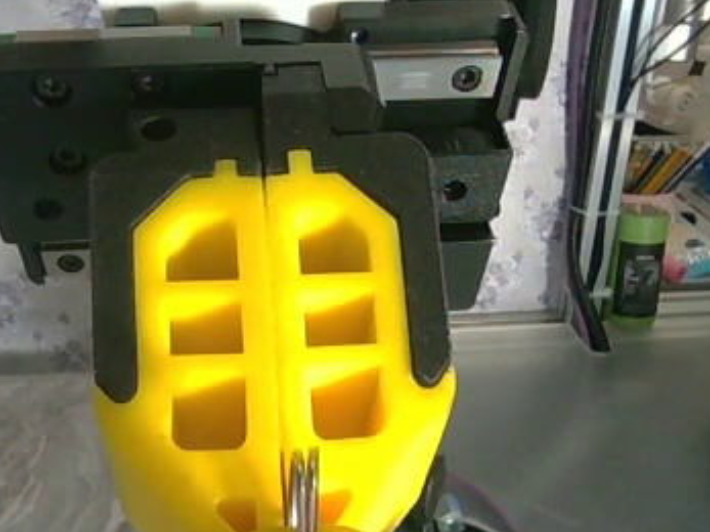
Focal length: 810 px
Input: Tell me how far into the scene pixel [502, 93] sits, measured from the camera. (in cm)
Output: 15.6 cm.
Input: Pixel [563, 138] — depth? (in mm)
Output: 733 mm.
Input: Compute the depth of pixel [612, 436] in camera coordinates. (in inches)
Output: 24.9 in.
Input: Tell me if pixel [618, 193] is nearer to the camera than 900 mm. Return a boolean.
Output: True
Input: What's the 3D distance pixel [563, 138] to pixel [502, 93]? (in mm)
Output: 603 mm.
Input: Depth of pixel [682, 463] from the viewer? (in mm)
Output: 608 mm.
